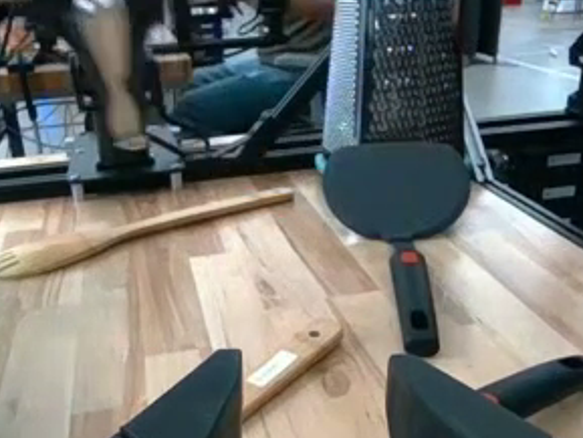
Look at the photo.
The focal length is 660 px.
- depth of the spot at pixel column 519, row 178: 0.854 metres
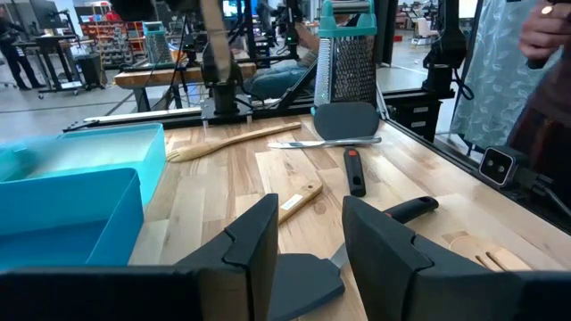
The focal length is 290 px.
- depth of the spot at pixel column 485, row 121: 2.009 metres
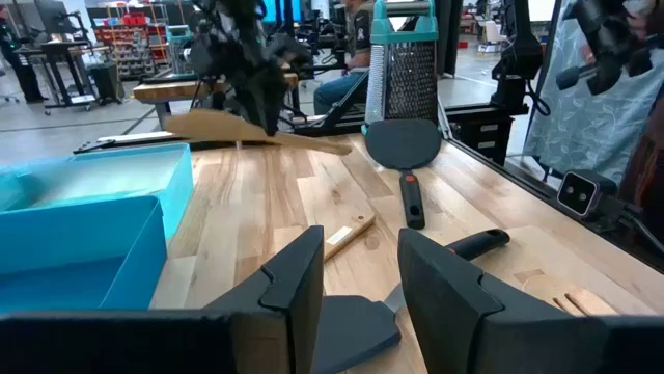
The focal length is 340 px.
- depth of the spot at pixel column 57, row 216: 0.364 metres
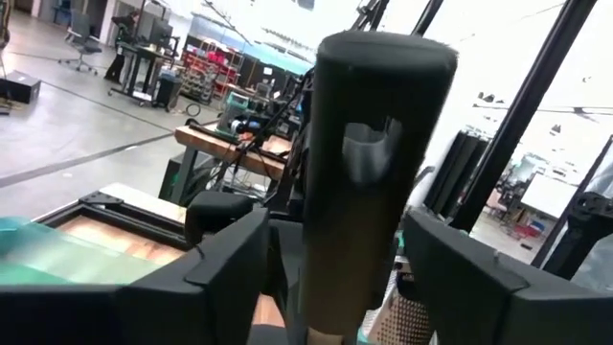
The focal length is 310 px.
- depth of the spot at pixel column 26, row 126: 3.238 metres
